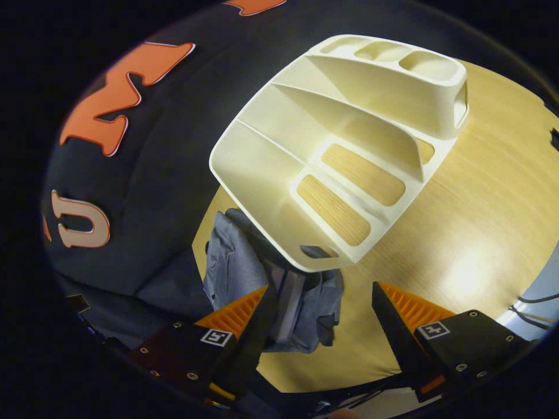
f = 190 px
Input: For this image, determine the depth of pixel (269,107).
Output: 25.7 centimeters
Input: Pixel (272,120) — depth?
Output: 27.6 centimeters
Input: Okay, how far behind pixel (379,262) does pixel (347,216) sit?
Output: 4.1 centimeters
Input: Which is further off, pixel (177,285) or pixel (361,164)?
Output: pixel (177,285)
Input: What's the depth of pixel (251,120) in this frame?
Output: 25.9 centimeters
